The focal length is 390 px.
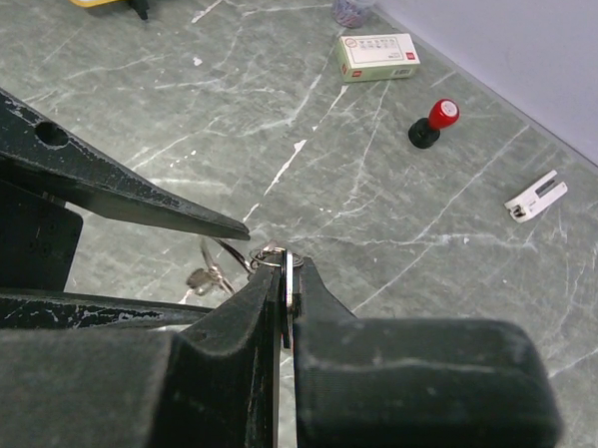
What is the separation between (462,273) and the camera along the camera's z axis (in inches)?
20.41

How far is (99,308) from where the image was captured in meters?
0.132

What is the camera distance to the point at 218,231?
6.62 inches

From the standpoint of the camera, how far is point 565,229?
0.580 metres

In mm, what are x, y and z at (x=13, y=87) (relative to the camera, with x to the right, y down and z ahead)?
(-333, -160, 456)

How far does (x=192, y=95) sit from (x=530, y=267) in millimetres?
520

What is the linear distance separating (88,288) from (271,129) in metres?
0.285

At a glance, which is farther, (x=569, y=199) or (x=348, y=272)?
(x=569, y=199)

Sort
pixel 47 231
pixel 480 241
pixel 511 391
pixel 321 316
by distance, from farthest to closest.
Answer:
1. pixel 480 241
2. pixel 47 231
3. pixel 321 316
4. pixel 511 391

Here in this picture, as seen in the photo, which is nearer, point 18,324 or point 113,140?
point 18,324

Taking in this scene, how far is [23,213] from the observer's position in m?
0.150

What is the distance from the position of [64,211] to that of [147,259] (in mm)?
275

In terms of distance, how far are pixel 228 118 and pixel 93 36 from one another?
200 mm

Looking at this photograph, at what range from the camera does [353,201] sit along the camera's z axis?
0.513 meters

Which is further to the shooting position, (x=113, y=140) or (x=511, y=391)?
(x=113, y=140)

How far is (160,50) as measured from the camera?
0.513 meters

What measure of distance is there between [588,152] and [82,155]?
75.7 centimetres

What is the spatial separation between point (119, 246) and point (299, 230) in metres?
0.205

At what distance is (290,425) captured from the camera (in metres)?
0.068

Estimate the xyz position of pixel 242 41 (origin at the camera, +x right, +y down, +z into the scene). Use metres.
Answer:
(-0.080, -0.257, 0.546)

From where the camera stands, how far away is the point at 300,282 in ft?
0.368

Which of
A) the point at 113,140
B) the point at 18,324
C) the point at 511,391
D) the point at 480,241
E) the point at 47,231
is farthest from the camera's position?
the point at 480,241

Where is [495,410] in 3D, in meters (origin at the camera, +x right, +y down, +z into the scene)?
(0.015, 0.014, 0.029)
